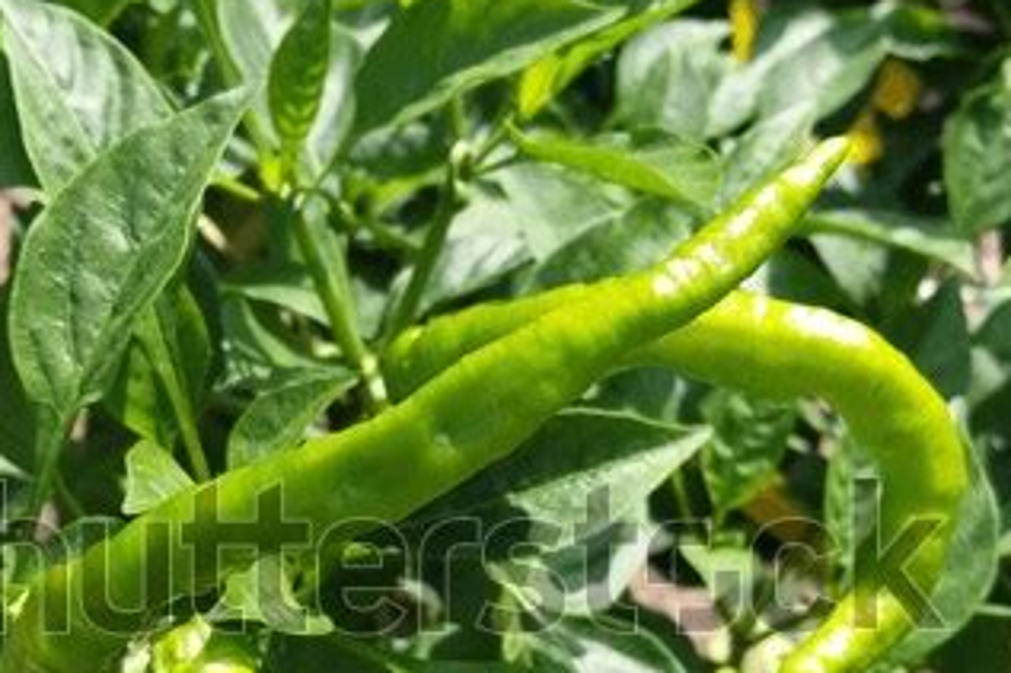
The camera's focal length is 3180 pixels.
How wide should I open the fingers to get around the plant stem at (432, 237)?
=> Approx. 0.5 cm.
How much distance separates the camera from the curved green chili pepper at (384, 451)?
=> Approx. 53.5 cm.
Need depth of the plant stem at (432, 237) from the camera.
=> Approx. 60.6 cm.
